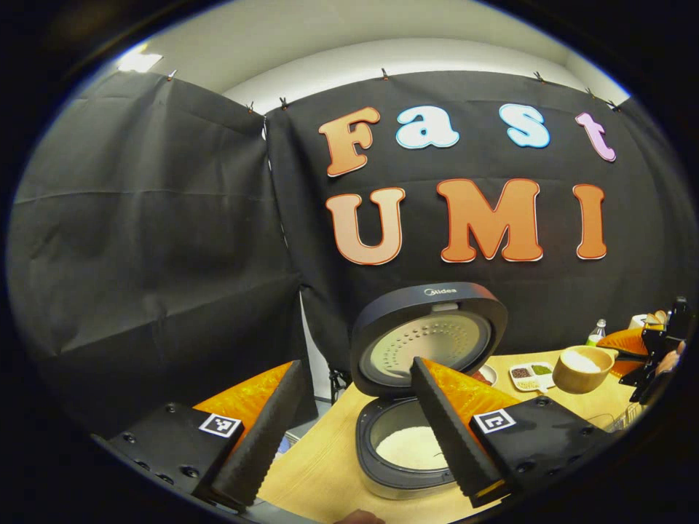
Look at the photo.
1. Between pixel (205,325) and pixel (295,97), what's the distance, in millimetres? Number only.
1350
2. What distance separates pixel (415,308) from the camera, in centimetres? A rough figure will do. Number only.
24
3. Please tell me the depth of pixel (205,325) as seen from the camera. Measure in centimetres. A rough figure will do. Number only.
58
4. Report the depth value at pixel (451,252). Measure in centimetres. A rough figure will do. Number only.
73
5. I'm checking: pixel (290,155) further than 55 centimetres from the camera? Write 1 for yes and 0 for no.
1
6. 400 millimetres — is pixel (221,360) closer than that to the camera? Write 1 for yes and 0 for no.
0
